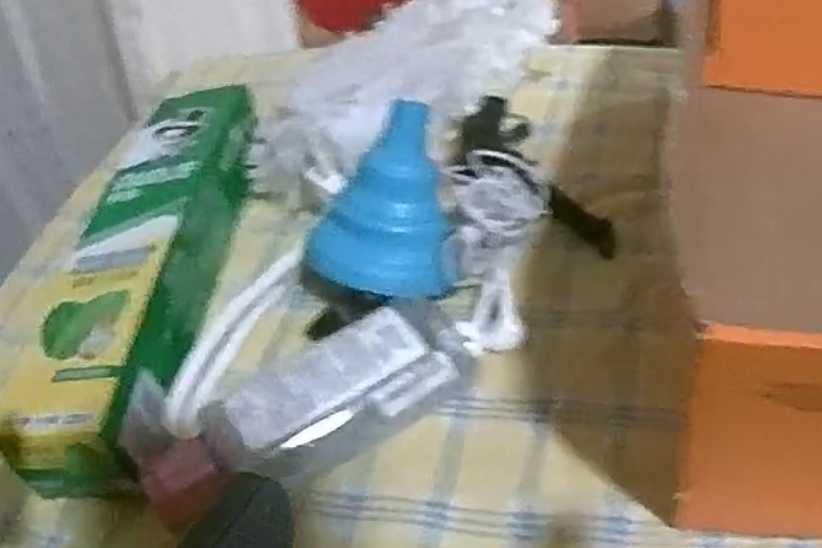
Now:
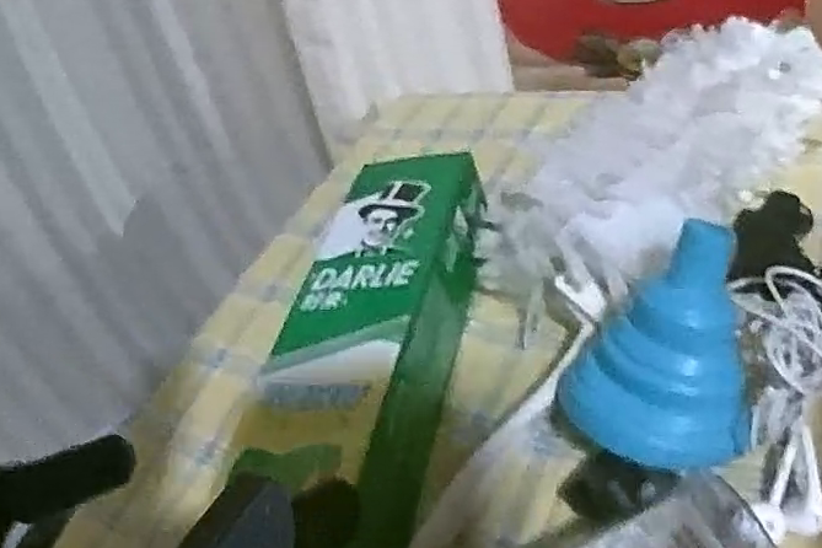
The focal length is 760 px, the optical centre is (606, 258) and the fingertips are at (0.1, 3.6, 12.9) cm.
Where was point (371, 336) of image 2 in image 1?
[158, 213]
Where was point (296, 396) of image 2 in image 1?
[97, 262]
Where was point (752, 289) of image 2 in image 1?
[466, 171]
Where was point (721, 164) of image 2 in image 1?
[444, 76]
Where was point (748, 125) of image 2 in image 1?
[471, 48]
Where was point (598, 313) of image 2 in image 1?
[338, 191]
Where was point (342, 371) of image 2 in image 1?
[133, 240]
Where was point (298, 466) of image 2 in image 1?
[97, 309]
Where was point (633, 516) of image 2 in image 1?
[351, 324]
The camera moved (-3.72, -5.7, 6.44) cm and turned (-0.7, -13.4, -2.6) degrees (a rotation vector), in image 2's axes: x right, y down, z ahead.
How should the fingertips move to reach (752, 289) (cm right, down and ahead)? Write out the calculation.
In image 1: (466, 171)
Lens distortion: small
Corrected for the turn = (466, 171) rotated by (0.7, 13.4, 2.6) degrees = (649, 161)
Parallax in y = 161 − 289 = -128 px
Pixels from centre = 161 − 258 = -97 px
Depth = (focal length × move down − pixels from centre × move ahead) / parallax = (760 × (-5.7) − (-97) × 6.44) / (-128) = (-4332 − (-624.68)) / (-128) = -3707.32 / (-128) = 29.0 cm
Right of the camera ≈ 5.7 cm
Down from the camera ≈ 1.2 cm
Offset = (right, down, depth) − fingertips = (5.7, 1.2, 29.0) − (0.1, 3.6, 12.9) = (5.6, -2.4, 16.1) cm
Between the fingers? no
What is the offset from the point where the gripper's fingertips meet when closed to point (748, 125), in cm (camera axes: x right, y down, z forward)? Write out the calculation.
In image 1: (471, 48)
Lens distortion: too large to triangulate
Depth by eye ≈ 32.0 cm
Right of the camera ≈ 6.2 cm
Down from the camera ≈ -5.7 cm
Offset = (right, down, depth) − fingertips = (6.2, -5.7, 32.0) − (0.1, 3.6, 12.9) = (6.1, -9.3, 19.1) cm
Between the fingers? no
